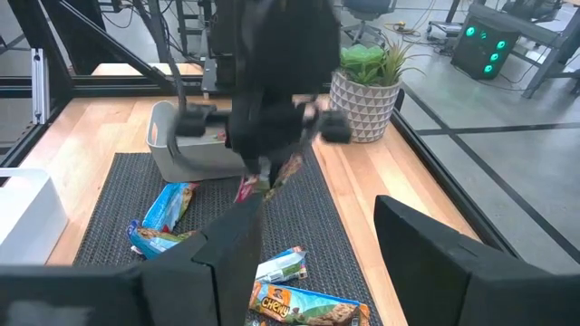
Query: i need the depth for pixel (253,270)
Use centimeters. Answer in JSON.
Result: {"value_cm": 9.2}
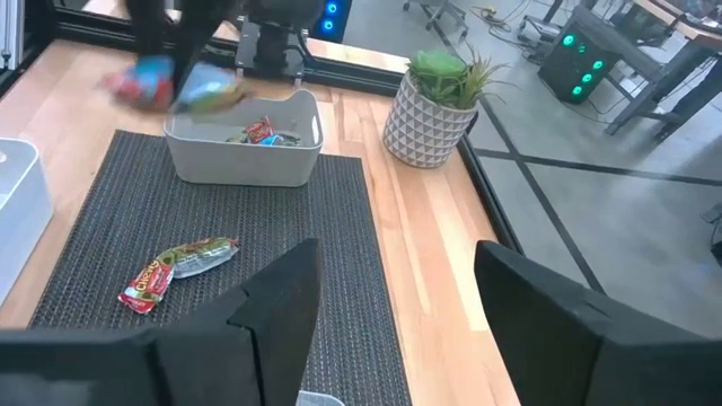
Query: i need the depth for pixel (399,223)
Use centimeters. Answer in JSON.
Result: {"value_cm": 54.2}
